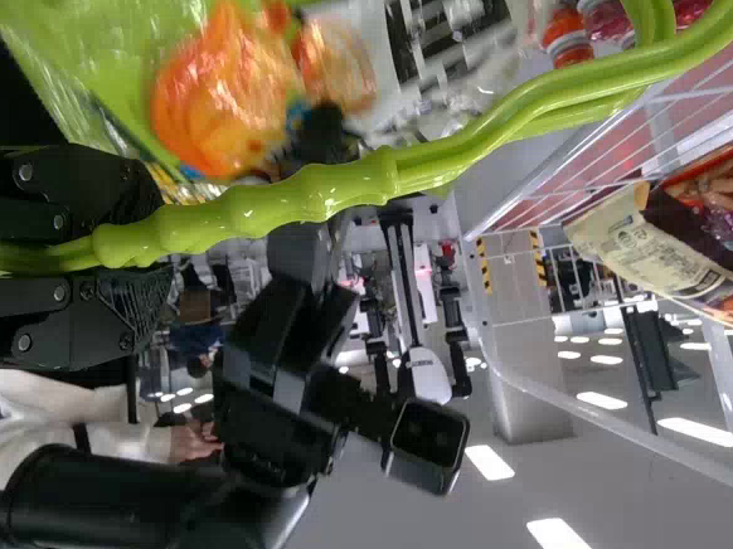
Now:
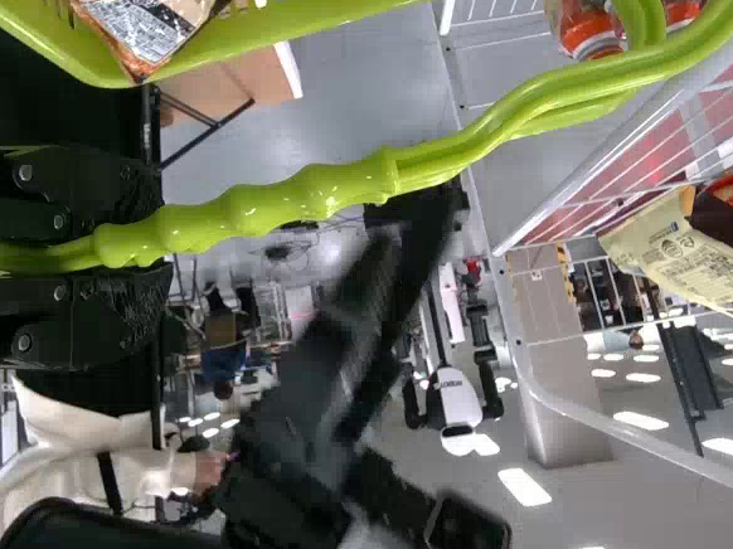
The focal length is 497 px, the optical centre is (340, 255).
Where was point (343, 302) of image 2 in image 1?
moved
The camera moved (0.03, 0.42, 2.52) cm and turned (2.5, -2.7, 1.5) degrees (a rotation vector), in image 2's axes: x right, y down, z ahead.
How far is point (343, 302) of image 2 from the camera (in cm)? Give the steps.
In image 1: it moved, so can't triangulate
Depth ≈ 20.9 cm
